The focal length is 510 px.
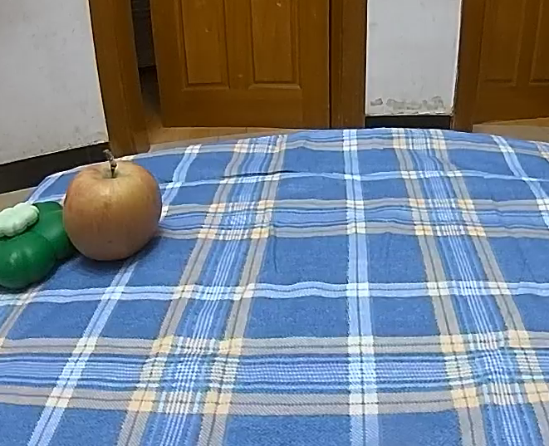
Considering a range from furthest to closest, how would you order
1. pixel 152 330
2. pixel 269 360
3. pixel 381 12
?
pixel 381 12, pixel 152 330, pixel 269 360

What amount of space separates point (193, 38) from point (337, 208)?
197.3cm

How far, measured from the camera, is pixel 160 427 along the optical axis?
8.37 inches

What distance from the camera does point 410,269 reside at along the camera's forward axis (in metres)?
0.303

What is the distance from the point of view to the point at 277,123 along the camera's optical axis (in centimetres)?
220.9

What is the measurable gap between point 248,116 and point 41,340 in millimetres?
2031

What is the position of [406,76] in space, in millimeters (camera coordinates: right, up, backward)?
(483, 575, -1867)

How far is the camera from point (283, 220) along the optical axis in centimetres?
36.6

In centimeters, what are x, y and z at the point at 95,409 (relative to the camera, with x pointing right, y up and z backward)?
(-8.9, -8.5, -22.4)

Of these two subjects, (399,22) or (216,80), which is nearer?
(399,22)

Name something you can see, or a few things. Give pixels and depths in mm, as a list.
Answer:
- table (365, 353): 243 mm
- green toy (17, 255): 319 mm

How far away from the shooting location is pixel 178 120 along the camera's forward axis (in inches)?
91.75

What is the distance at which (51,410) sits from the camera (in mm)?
225

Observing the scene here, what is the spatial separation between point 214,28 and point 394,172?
6.178 ft

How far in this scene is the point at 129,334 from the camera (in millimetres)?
271

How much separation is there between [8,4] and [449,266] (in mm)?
1941

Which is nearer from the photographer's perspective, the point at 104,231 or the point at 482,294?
the point at 482,294

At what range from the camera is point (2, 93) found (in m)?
1.786
